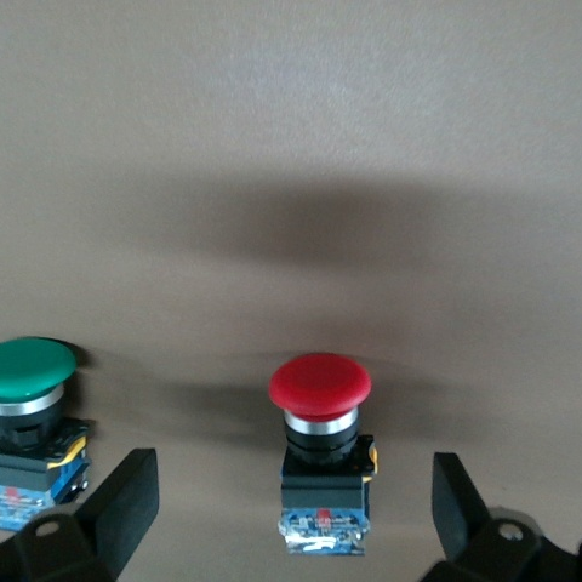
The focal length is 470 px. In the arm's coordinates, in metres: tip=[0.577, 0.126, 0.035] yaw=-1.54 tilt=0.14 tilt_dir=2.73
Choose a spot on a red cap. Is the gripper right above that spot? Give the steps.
Red cap: pixel (321, 386)
Going straight down, the gripper lands at: (303, 444)
Gap right in the image ≈ 0.007 m
Gap up in the image ≈ 0.021 m
Image right, in the arm's axes = (cos(yaw), sin(yaw)) = (cos(-1.54), sin(-1.54)) = (0.031, -1.000)
Image up, in the arm's axes = (-sin(yaw), cos(yaw)) = (1.000, 0.031)
Move = gap right × image right + gap up × image up = 0.007 × (0.031, -1.000) + 0.021 × (1.000, 0.031) = (0.021, -0.006) m
Target = tip + move = (0.577, 0.126) + (0.021, -0.006) = (0.598, 0.120) m
Distance to move = √(0.021² + (-0.006)²) = 0.022 m
Lined up (within 0.02 m)? 0.022 ≥ 0.02, so no
